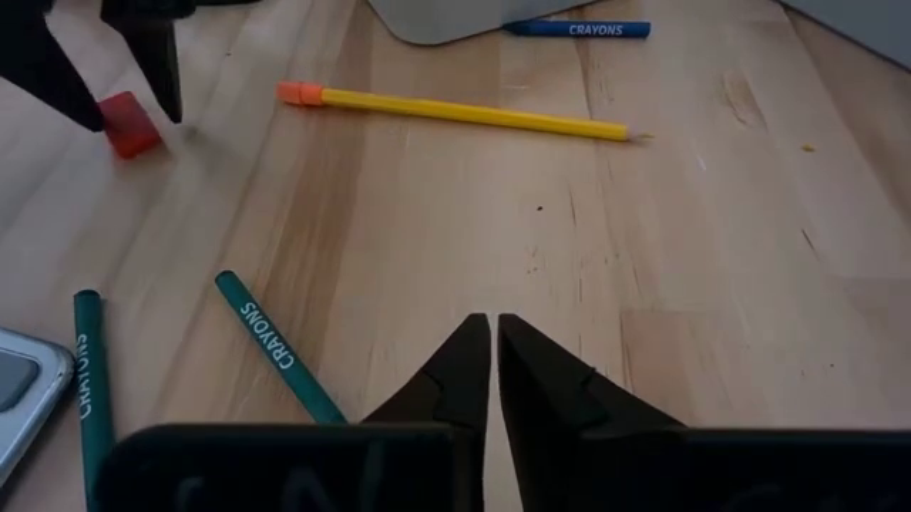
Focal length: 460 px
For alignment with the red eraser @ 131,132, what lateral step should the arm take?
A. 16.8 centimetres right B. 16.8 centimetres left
B.
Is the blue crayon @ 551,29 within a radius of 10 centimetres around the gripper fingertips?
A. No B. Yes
A.
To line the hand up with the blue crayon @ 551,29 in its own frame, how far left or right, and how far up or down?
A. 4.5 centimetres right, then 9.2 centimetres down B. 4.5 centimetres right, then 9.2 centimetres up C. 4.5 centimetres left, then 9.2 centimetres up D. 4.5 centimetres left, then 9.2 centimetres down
B.
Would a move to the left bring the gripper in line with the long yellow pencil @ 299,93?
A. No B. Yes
B.
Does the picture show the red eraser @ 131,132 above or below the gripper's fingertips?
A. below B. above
B.
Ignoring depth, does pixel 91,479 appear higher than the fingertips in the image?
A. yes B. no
B.
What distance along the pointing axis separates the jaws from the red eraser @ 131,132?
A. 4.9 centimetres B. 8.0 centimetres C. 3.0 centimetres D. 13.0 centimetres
D.
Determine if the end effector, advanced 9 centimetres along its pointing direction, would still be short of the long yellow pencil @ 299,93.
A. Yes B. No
A.
